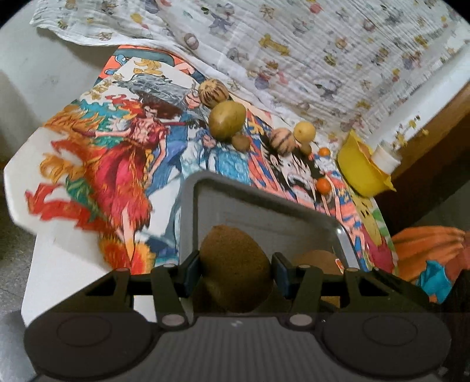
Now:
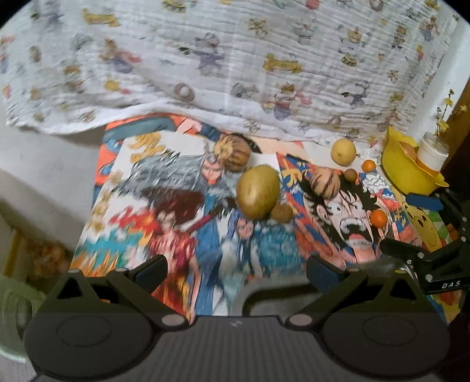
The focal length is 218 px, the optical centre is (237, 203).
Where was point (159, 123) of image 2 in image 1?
[162, 57]
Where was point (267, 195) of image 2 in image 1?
[234, 120]
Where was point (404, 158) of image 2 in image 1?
[358, 154]
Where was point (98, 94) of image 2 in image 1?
[124, 19]
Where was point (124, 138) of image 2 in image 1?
[131, 57]
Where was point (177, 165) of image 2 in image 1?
[167, 87]
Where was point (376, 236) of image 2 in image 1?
[319, 199]
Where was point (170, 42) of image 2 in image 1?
[197, 1]
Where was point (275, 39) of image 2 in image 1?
[276, 25]
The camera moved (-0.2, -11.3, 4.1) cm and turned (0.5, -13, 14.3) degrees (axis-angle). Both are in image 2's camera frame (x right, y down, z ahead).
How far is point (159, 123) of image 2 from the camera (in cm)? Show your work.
In image 1: (162, 57)
Lens distortion: too large to triangulate
Depth: about 32.9 cm
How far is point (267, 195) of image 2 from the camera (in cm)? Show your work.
In image 1: (234, 120)
Lens distortion: too large to triangulate
Depth: about 25.8 cm
